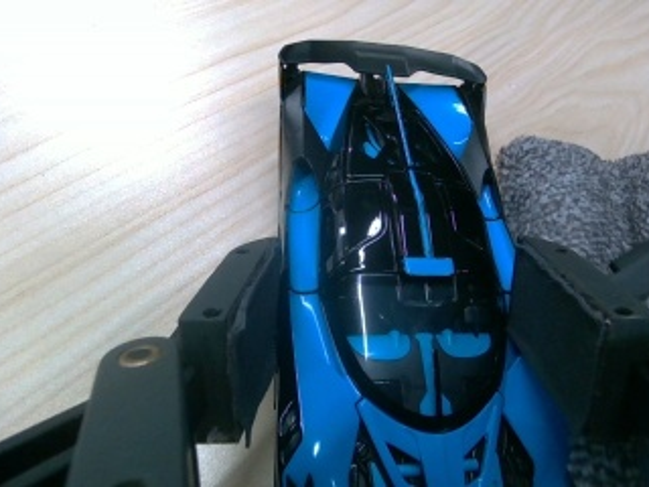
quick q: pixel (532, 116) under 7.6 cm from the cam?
Nope.
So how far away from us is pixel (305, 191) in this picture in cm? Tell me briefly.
It's 10.2 cm away.
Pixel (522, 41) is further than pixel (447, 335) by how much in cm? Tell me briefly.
Around 12.5 cm, I think.
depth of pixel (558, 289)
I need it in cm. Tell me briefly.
Roughly 7.2 cm from the viewpoint.
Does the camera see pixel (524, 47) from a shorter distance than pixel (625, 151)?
Nope.
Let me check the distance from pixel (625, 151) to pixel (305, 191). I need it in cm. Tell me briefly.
About 15.8 cm apart.
